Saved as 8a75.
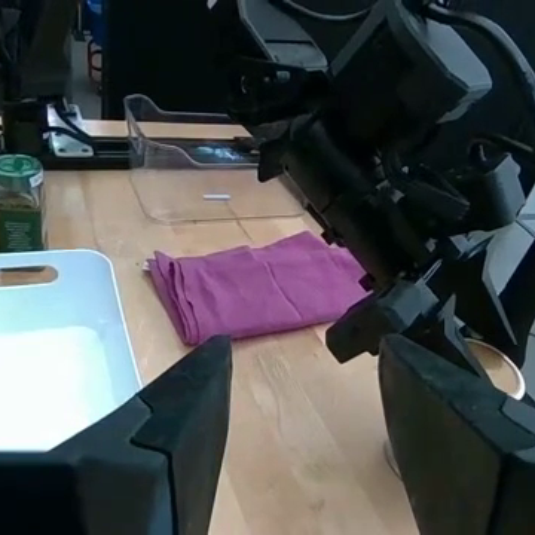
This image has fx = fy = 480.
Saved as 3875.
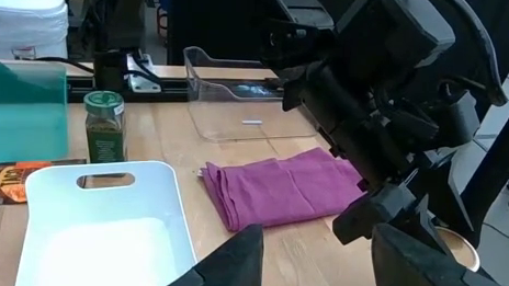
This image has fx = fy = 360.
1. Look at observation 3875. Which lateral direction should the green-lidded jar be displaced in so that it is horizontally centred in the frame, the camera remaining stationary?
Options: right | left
right
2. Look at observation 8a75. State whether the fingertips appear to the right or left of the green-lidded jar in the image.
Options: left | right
right
